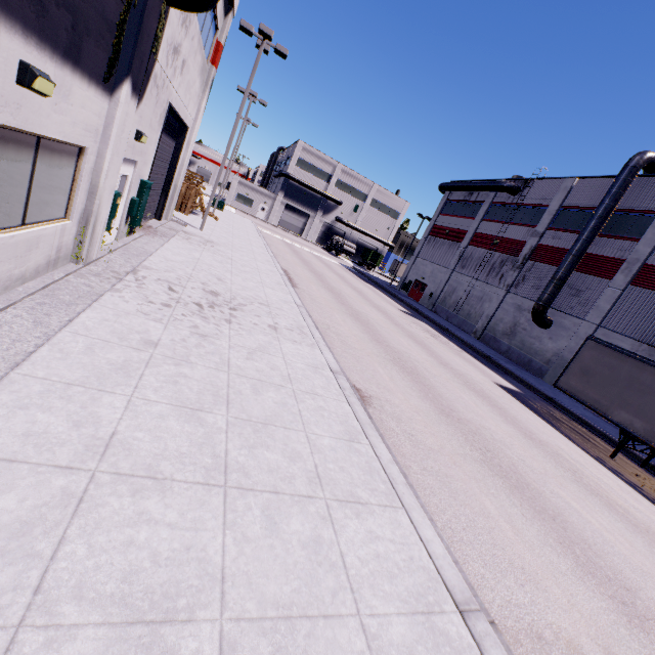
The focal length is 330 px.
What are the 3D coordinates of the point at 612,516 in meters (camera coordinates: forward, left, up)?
(7.98, -6.95, -4.60)

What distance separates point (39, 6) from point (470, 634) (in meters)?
8.43

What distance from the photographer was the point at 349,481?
15.0ft

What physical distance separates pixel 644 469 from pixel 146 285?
1976 centimetres

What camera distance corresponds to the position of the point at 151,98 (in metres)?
8.91

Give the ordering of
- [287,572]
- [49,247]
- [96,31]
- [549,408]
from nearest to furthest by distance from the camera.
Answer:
[287,572], [96,31], [49,247], [549,408]

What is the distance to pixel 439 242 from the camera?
3962 cm

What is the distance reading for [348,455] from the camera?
5098 millimetres

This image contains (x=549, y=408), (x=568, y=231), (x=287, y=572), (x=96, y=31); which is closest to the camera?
(x=287, y=572)

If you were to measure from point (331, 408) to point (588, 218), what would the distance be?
28.4 meters

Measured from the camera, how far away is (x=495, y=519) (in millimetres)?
5738

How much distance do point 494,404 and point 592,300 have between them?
625 inches

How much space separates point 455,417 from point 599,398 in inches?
350

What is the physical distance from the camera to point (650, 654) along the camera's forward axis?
14.5 ft

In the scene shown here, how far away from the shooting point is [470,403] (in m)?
11.4

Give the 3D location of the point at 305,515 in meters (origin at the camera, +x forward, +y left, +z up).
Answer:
(3.71, 0.25, -2.13)

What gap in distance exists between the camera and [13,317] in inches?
192

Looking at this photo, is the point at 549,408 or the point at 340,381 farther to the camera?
the point at 549,408

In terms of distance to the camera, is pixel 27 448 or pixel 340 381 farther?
pixel 340 381

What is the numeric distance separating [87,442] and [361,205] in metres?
66.7

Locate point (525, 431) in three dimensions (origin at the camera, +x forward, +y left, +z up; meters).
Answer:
(11.28, -6.82, -3.58)

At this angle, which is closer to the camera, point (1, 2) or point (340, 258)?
point (1, 2)

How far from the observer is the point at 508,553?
199 inches
